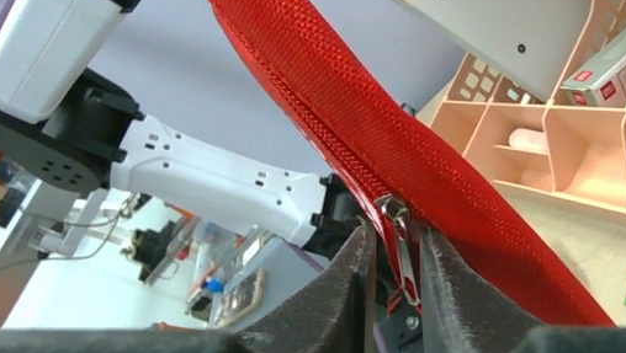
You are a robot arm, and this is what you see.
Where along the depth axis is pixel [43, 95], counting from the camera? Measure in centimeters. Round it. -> 45 cm
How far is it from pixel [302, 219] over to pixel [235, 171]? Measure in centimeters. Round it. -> 8 cm
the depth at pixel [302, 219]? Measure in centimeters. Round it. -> 54 cm
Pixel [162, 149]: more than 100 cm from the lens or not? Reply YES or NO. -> NO
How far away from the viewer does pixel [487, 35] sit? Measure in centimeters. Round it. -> 44 cm
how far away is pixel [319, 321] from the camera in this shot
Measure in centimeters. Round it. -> 8 cm
